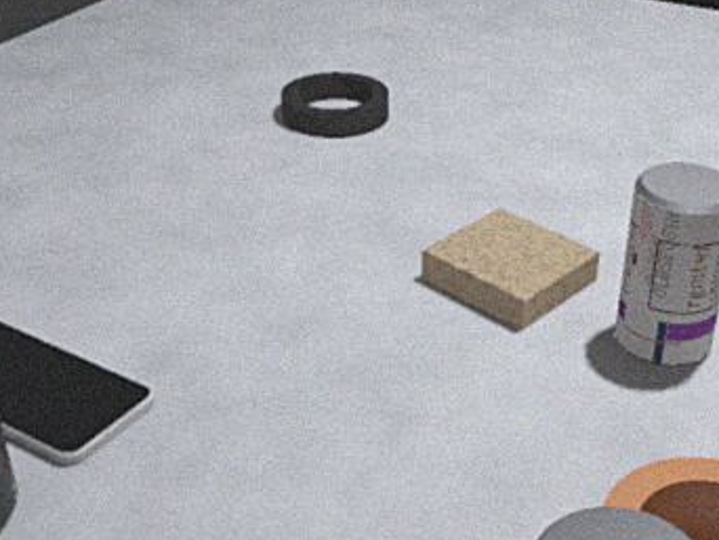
Which has the larger distance to the camera, the can at (675, 261) or the box at (509, 267)?
A) the can B) the box
B) the box
What's the camera depth reading for point (51, 360)?
A) 0.346 meters B) 0.696 meters C) 1.398 meters
B) 0.696 meters
Tell me how far into the scene point (566, 183) sits, measured from the camera.
A) 0.905 meters B) 8.059 meters C) 1.876 meters D) 3.889 meters
A) 0.905 meters
